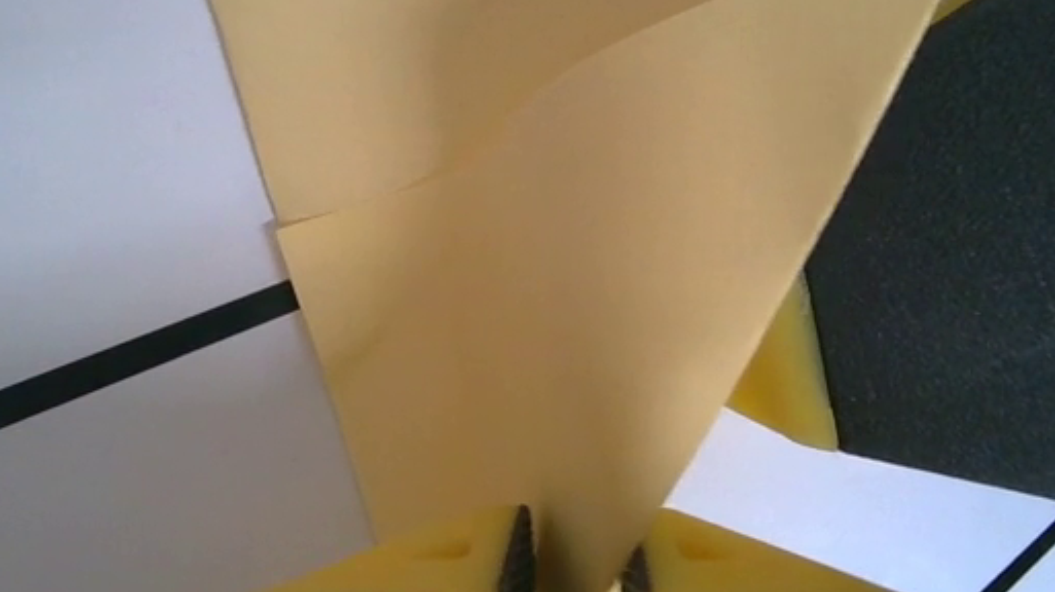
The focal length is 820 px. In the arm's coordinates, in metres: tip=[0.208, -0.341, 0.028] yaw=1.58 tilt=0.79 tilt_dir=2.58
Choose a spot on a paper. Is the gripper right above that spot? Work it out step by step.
Paper: at (572, 17)
Spot straight below the gripper: (578, 543)
Offset right in the picture ≈ 0.010 m
Offset up in the picture ≈ 0.075 m
Picture right, in the arm's axes = (cos(yaw), sin(yaw)) = (cos(1.58), sin(1.58)) = (-0.009, 1.000)
Picture up, in the arm's axes = (-sin(yaw), cos(yaw)) = (-1.000, -0.009)
Move = offset right × picture right + offset up × picture up = 0.010 × (-0.009, 1.000) + 0.075 × (-1.000, -0.009) = (-0.075, 0.009) m
New position = tip + move = (0.208, -0.341) + (-0.075, 0.009) = (0.133, -0.332) m
Distance to move = √((-0.075)² + 0.009²) = 0.076 m
Lined up (within 0.02 m)? 0.076 ≥ 0.02, so no
